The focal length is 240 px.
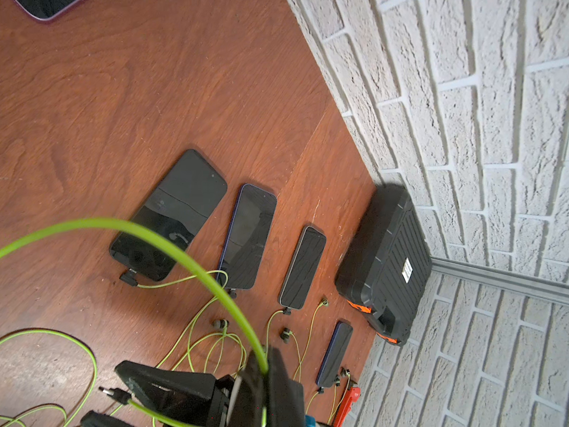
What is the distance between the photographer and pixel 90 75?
21.9 cm

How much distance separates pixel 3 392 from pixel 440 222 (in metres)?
0.836

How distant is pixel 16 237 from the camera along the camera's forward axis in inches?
7.63

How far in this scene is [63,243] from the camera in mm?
217

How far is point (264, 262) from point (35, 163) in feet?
1.001

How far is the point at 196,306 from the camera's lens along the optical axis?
32.4 cm

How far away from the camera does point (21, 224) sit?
196 millimetres

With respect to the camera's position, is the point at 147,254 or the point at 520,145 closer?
the point at 147,254

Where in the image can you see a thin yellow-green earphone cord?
[95, 221]

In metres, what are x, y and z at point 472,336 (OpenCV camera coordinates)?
(0.515, 0.318, 0.692)

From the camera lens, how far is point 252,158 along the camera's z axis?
14.32 inches

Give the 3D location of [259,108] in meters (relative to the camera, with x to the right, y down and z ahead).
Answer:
(-0.039, -0.148, 0.363)

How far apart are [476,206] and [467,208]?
0.019 m

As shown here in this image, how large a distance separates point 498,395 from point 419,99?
0.679m

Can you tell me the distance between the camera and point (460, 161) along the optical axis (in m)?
0.493

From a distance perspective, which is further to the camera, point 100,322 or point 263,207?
point 263,207

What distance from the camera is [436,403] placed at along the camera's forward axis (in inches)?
25.52

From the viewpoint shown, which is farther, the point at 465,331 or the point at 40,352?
the point at 465,331
